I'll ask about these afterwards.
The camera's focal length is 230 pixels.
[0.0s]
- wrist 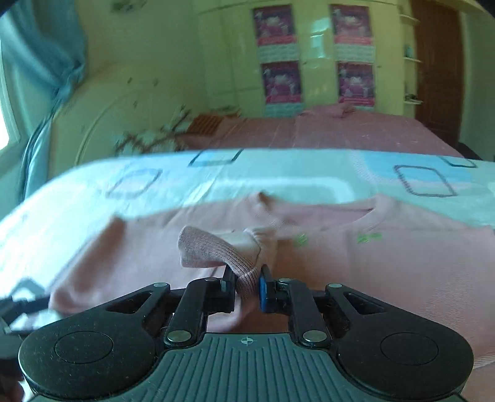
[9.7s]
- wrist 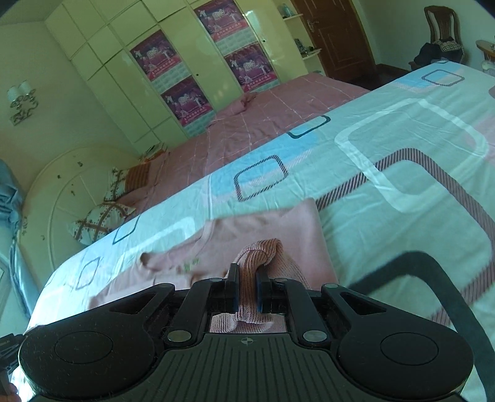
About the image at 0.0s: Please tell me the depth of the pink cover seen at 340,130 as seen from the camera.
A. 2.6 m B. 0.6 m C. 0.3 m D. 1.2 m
D. 1.2 m

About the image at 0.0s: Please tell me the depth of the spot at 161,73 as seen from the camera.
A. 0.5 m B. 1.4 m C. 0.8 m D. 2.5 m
B. 1.4 m

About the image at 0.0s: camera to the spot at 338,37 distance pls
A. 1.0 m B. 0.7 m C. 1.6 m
C. 1.6 m

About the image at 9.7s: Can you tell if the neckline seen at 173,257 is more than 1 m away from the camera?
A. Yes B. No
B. No

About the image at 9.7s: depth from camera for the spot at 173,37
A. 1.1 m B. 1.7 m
B. 1.7 m

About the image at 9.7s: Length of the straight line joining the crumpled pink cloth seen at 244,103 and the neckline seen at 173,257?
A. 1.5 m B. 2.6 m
A. 1.5 m

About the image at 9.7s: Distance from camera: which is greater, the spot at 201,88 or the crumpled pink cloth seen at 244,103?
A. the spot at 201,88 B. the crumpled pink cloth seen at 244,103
A. the spot at 201,88

